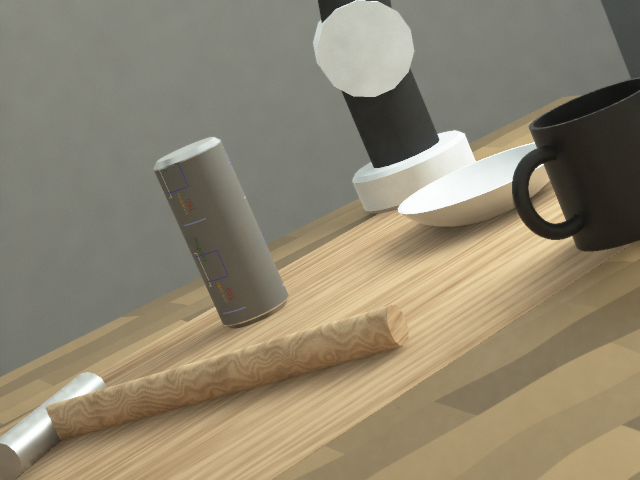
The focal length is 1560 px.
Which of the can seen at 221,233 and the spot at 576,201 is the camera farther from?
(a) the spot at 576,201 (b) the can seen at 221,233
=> (b) the can seen at 221,233
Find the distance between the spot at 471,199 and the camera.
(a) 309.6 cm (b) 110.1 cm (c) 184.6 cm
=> (b) 110.1 cm
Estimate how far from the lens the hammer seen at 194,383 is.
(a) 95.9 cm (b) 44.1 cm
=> (a) 95.9 cm
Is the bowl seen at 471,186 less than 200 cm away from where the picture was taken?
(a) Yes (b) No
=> (a) Yes
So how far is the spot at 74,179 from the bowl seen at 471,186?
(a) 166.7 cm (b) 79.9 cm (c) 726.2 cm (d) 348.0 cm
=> (d) 348.0 cm
